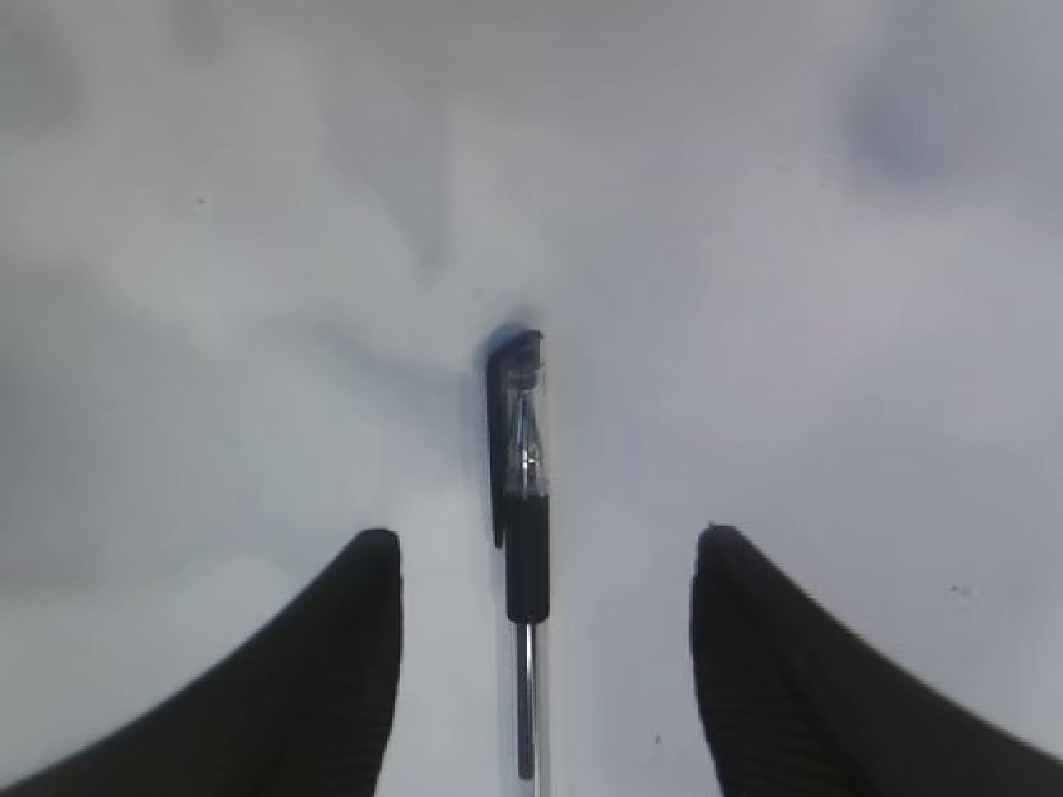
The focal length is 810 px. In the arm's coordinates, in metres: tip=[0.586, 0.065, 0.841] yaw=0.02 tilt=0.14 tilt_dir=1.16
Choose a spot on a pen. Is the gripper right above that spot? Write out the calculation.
Pen: at (515, 366)
Where the gripper would land: (527, 450)
Offset right in the picture ≈ -0.003 m
Offset up in the picture ≈ 0.019 m
Picture right, in the arm's axes = (cos(yaw), sin(yaw)) = (cos(0.02), sin(0.02)) = (1.000, 0.020)
Picture up, in the arm's axes = (-sin(yaw), cos(yaw)) = (-0.020, 1.000)
Move = offset right * picture right + offset up * picture up = -0.003 * (1.000, 0.020) + 0.019 * (-0.020, 1.000) = (-0.003, 0.019) m
Target = tip + move = (0.586, 0.065) + (-0.003, 0.019) = (0.583, 0.084) m
Distance to move = sqrt((-0.003)^2 + 0.019^2) = 0.019 m
Lined up (within 0.02 m)? 0.019 < 0.02, so yes
